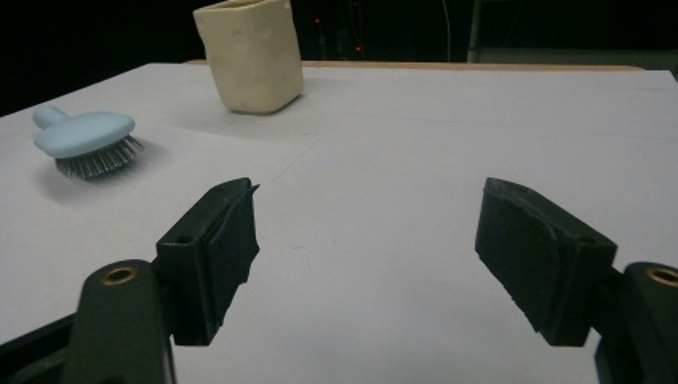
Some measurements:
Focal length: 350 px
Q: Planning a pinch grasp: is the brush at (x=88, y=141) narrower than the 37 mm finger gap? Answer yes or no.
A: no
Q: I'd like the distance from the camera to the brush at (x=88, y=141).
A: roughly 27.1 cm
